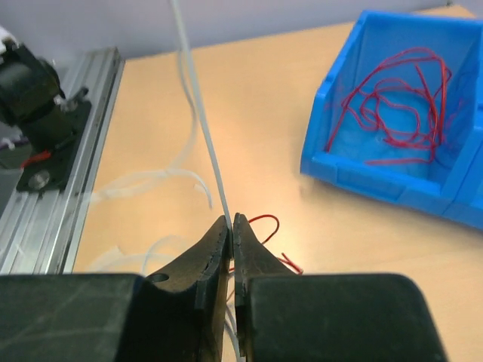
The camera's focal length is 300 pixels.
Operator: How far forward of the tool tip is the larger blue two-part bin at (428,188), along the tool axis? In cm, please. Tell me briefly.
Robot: About 9.8 centimeters.
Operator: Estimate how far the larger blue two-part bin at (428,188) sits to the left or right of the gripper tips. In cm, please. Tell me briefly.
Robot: 18.5 centimeters to the right, more or less.
